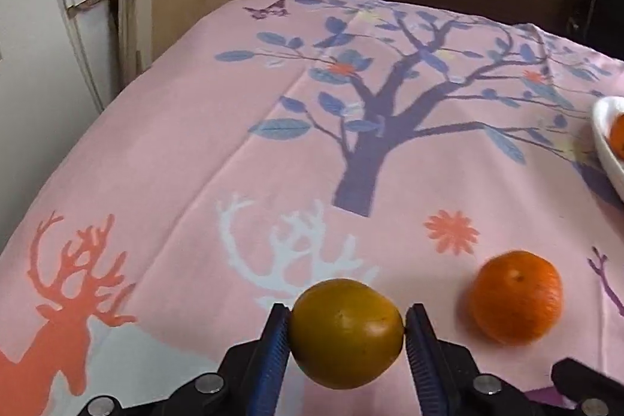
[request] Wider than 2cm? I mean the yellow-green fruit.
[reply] yes
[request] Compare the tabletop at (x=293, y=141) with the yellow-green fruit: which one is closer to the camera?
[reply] the yellow-green fruit
